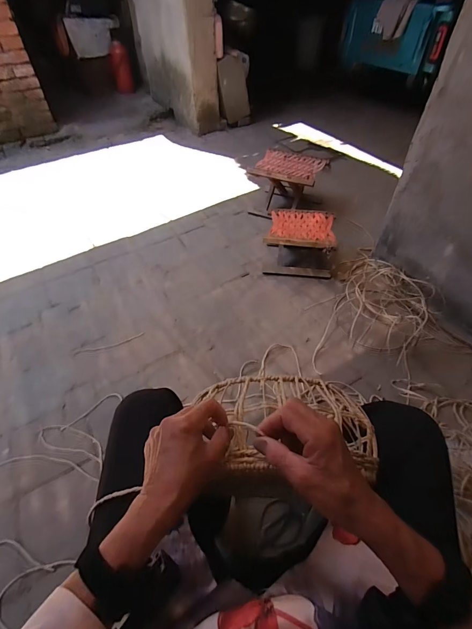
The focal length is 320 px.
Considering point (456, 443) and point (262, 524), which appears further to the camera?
point (456, 443)

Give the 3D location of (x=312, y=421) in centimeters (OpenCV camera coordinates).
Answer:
(7.6, 10.7, 32.2)

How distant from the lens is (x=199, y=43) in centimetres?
209.1

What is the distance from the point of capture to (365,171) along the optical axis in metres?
2.117

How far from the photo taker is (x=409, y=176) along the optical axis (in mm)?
1130

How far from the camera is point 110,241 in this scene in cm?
159.8

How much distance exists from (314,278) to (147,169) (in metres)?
1.473

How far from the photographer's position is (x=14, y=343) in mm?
1181

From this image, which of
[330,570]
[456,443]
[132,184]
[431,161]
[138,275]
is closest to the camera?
[330,570]

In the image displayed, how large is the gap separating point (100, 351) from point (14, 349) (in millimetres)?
318

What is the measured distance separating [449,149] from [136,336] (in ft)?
3.873

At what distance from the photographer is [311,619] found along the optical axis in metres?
0.242

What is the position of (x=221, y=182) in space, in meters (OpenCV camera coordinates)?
(-0.087, -0.812, 1.992)

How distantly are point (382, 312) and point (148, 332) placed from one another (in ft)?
2.902

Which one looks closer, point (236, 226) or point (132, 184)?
point (236, 226)

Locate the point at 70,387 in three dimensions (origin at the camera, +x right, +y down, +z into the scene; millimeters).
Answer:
(-542, 240, 1063)

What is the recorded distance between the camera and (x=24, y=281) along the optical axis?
4.565ft

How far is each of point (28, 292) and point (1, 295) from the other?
0.097 m

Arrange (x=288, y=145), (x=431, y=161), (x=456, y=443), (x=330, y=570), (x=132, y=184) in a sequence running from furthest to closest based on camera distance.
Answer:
(x=288, y=145), (x=132, y=184), (x=431, y=161), (x=456, y=443), (x=330, y=570)

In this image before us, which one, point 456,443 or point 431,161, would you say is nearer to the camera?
point 456,443

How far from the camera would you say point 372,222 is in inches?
64.01

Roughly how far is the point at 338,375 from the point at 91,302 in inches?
38.89

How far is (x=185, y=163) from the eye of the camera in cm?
220.1
